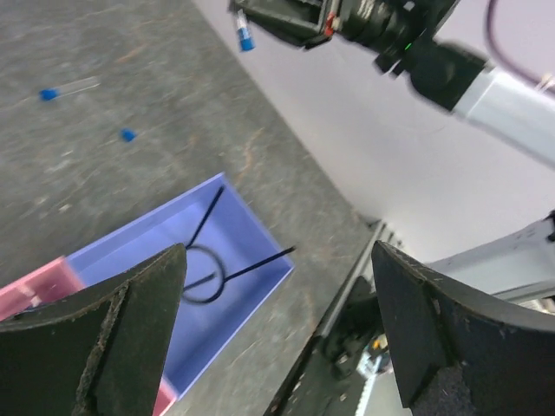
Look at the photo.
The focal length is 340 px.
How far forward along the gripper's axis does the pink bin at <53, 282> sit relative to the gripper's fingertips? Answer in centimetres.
About 6.7 cm.
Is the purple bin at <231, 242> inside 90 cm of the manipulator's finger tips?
Yes.
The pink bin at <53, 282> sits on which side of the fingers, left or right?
Left.
